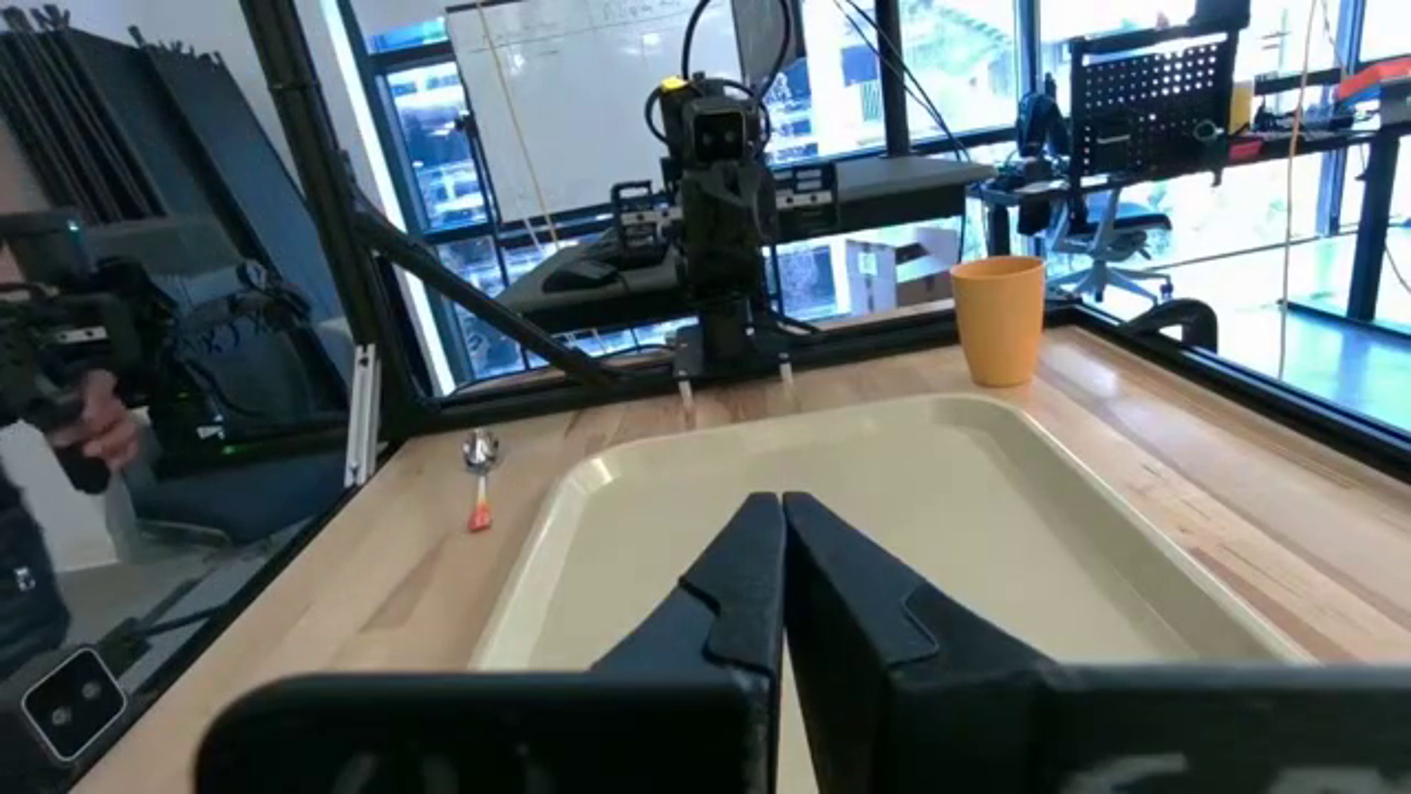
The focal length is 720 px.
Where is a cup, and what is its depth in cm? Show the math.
Pixel: (997, 283)
Edge pixels: (961, 328), (1041, 316)
Apparent size = √((1041 - 961)² + (328 - 316)²) = 81 px
Real size ≈ 6.9 cm
Depth = focal length × real size / apparent size = 720 × 6.9 / 81 = 61.3 cm
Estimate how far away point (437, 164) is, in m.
3.46
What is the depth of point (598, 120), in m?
3.13
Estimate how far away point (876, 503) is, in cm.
48.6
